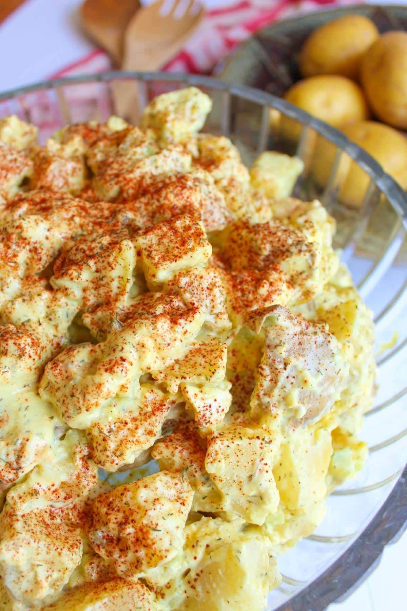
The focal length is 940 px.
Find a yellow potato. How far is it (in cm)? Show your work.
Pixel: (326, 102)
Edges: (282, 117), (364, 96)
Apparent size = sqrt((364 - 282)^2 + (117 - 96)^2) = 85 px
Actual size: about 5.6 cm
Distance = focal length * actual size / apparent size = 940 * 5.6 / 85 = 61.9 cm
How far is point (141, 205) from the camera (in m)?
0.437
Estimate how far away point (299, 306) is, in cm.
44.0
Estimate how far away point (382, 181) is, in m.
0.504
